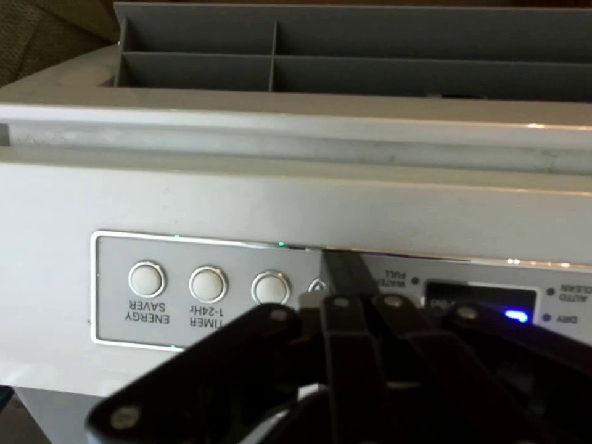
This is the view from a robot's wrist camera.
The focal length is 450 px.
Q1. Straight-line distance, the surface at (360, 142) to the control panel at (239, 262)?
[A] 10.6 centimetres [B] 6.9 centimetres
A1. B

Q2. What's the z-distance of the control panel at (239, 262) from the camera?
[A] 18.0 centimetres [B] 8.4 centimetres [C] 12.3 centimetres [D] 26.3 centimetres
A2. A

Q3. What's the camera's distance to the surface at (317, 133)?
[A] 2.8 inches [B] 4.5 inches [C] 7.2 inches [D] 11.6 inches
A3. C

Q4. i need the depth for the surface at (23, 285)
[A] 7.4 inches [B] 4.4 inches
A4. A

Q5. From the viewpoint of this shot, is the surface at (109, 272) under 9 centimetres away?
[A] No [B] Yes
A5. A

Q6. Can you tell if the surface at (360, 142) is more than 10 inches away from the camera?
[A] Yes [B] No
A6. B

